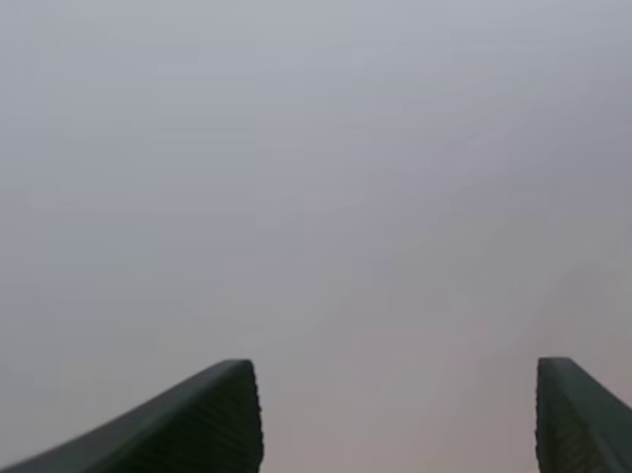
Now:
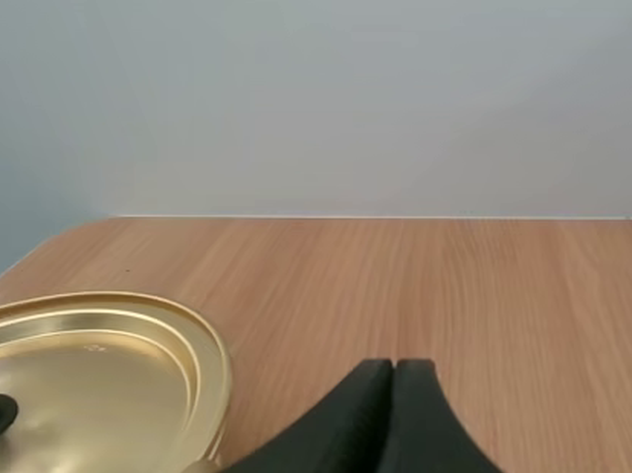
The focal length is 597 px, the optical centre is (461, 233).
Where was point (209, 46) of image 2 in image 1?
hidden
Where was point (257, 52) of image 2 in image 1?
hidden
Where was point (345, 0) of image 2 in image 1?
[290, 385]
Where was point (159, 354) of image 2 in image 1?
out of view
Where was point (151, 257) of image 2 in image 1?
out of view
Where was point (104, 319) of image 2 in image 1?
out of view
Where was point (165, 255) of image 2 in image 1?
out of view
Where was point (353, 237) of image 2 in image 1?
out of view
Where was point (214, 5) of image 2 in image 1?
hidden
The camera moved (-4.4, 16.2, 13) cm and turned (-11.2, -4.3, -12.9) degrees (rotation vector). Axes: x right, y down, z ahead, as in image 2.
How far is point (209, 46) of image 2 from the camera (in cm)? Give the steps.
Same point in image 1: hidden, so can't triangulate
Depth ≈ 43.7 cm
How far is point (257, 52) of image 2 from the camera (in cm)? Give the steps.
Same point in image 1: hidden, so can't triangulate
Depth ≈ 43.8 cm
